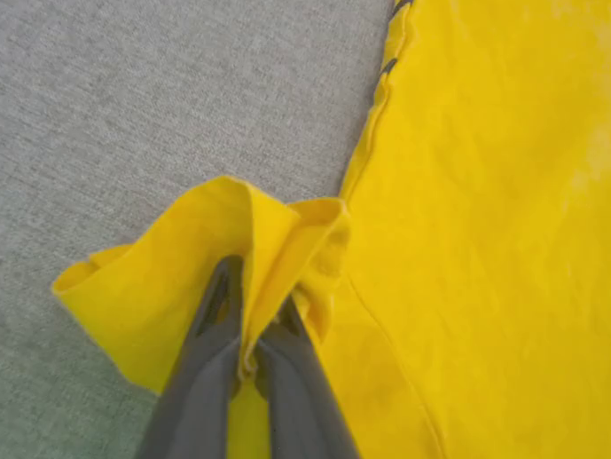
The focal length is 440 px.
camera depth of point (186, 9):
14.5 cm.
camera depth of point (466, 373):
14.1 cm.
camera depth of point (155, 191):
11.9 cm.
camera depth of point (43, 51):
11.9 cm.
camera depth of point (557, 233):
17.7 cm.
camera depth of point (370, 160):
14.8 cm.
